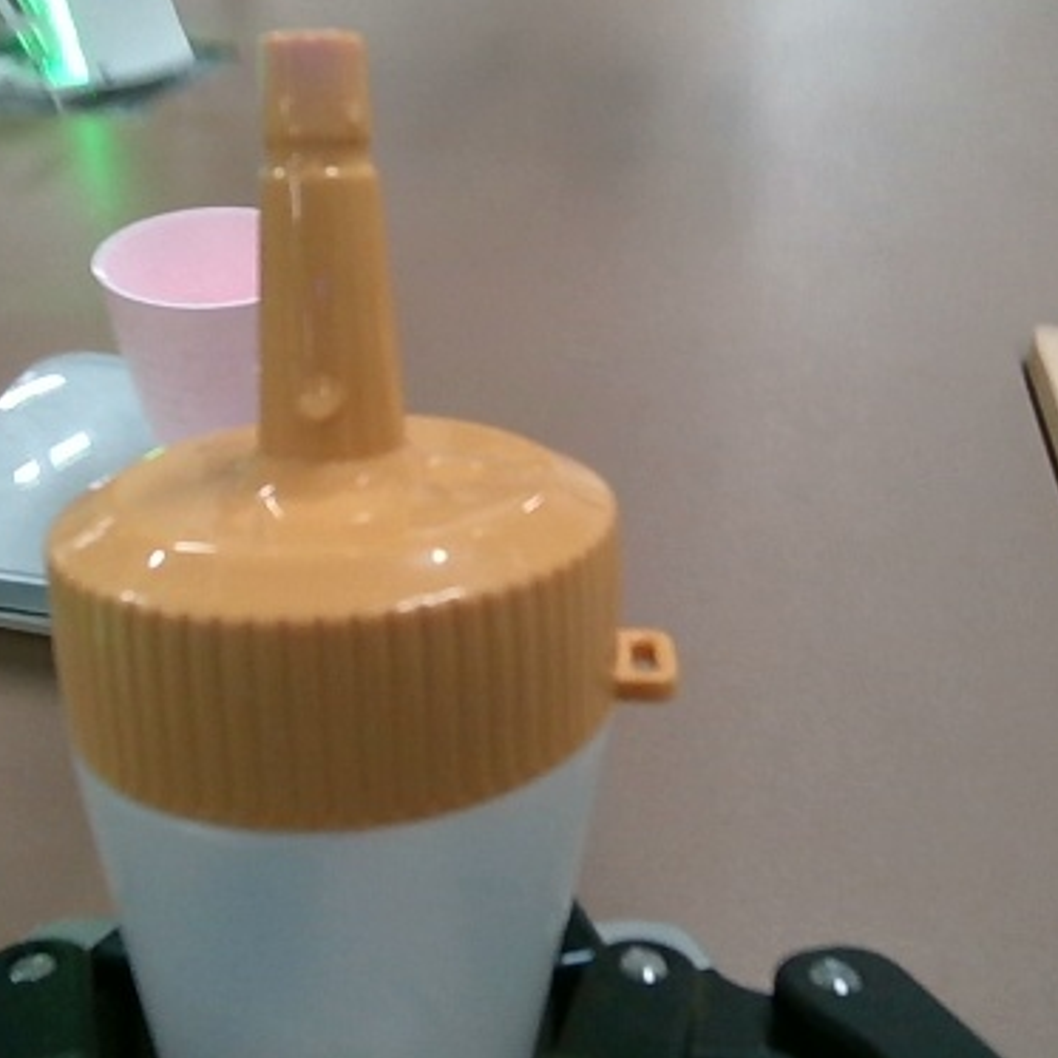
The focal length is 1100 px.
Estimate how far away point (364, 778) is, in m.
0.08
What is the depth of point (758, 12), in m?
1.07
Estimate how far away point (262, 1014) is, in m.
0.09
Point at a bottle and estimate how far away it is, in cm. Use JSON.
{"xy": [350, 659], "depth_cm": 7.6}
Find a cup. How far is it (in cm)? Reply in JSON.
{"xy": [180, 270], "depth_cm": 38.5}
